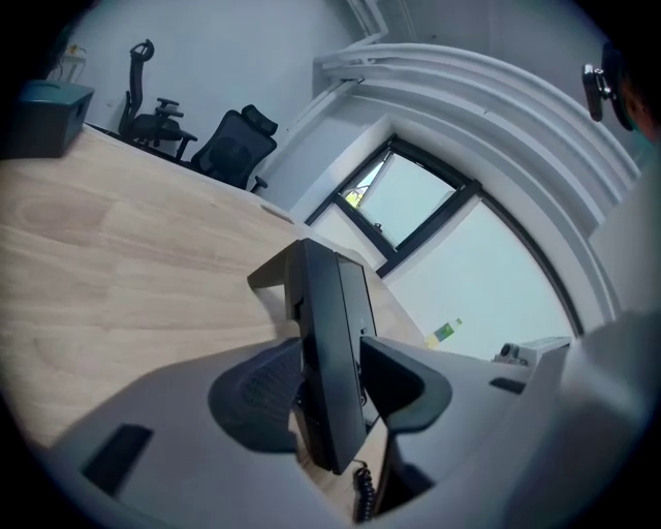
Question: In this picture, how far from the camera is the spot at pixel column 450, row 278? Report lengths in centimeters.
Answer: 93.6cm

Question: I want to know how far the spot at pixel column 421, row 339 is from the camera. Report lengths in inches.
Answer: 24.4in

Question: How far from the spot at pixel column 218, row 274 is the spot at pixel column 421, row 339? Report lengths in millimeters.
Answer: 793mm

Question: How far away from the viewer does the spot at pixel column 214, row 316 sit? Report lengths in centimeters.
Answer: 11.3cm

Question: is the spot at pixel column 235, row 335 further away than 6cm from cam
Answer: yes

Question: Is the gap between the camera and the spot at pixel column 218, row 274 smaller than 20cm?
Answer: yes

